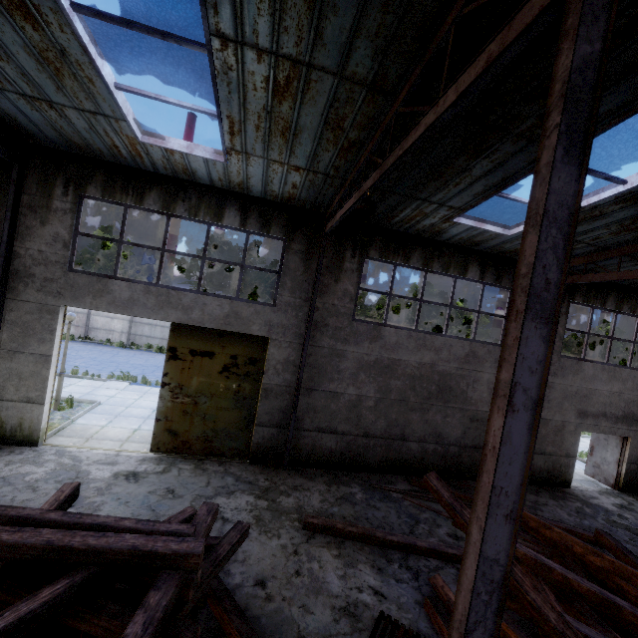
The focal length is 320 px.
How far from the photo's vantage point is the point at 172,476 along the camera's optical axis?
8367 millimetres

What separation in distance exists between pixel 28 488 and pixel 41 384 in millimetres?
2721

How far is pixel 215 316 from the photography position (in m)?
9.27

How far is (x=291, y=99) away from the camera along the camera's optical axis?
5.37m

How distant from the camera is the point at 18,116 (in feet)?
23.3

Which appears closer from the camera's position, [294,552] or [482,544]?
[482,544]

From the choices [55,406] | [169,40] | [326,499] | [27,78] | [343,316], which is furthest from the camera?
[55,406]

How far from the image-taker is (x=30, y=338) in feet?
27.6

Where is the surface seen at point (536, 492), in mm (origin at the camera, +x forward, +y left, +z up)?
(11141, -7607, -6075)

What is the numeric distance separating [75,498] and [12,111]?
8122 millimetres

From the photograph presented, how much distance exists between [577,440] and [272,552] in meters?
12.0

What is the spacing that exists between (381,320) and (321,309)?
2066cm

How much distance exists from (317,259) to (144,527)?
7576 mm

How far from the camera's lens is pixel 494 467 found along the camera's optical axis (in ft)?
6.15

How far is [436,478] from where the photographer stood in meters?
5.77

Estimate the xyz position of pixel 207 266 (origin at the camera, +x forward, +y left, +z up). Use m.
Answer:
(27.00, 9.41, 4.43)

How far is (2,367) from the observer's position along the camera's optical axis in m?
8.32

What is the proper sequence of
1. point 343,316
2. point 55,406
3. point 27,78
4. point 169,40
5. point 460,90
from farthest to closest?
1. point 55,406
2. point 343,316
3. point 27,78
4. point 169,40
5. point 460,90

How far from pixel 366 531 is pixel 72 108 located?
10966 mm

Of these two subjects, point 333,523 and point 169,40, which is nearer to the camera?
point 169,40

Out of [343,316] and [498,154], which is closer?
[498,154]

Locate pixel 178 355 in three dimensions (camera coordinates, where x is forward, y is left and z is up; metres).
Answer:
(9.34, 4.10, -1.06)

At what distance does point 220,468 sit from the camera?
9.16 metres
